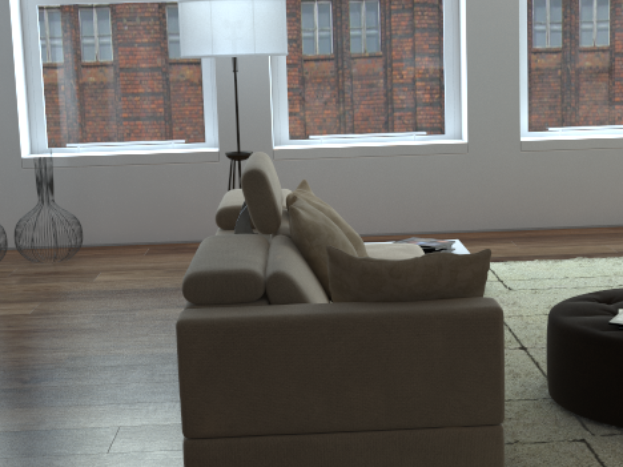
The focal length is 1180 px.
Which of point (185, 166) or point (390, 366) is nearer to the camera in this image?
point (390, 366)

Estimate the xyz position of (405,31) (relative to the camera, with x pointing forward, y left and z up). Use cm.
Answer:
(894, -71, 153)

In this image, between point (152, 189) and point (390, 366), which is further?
point (152, 189)

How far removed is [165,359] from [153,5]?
4.16 metres

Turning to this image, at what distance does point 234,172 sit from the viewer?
7.94 metres

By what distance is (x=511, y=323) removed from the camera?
579 cm

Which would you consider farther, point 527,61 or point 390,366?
point 527,61

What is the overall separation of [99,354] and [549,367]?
7.23 ft

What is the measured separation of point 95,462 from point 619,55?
20.3ft

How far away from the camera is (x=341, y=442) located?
3.63m

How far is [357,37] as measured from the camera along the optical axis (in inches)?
352

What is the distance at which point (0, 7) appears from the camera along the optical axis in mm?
8547

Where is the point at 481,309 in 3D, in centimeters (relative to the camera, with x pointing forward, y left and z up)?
(359, -52, -23)

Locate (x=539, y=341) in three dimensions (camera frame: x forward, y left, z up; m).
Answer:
(5.43, -1.06, -0.50)

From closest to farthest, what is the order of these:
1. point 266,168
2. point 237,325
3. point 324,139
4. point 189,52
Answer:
point 237,325 < point 266,168 < point 189,52 < point 324,139

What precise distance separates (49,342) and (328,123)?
3.74 m

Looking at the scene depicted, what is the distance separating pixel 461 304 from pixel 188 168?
532cm

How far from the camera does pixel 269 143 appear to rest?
872 centimetres

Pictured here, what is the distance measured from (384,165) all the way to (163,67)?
1828 mm

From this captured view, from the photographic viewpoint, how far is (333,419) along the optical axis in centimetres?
362

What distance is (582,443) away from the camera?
4007 millimetres

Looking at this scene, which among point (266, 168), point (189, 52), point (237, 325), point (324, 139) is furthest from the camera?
point (324, 139)

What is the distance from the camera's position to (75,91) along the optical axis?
897 centimetres
